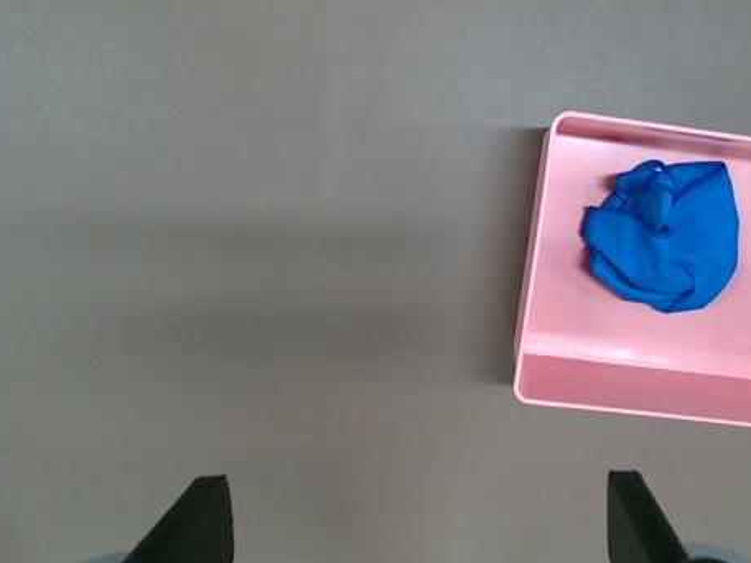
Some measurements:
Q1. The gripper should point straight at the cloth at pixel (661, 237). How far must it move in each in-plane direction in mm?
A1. 187 mm right, then 27 mm up

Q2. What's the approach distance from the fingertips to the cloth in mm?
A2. about 391 mm

